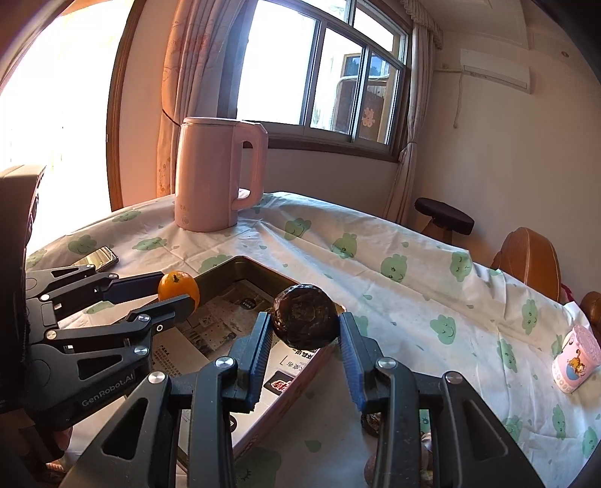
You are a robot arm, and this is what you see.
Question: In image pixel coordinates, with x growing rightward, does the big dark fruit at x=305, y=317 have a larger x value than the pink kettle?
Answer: yes

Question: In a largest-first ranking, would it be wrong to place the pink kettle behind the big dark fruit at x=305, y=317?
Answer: yes

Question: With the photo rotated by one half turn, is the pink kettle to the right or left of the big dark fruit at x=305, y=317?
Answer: right

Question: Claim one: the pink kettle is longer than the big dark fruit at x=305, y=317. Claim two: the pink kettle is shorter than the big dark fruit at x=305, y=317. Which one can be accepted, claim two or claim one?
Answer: claim one

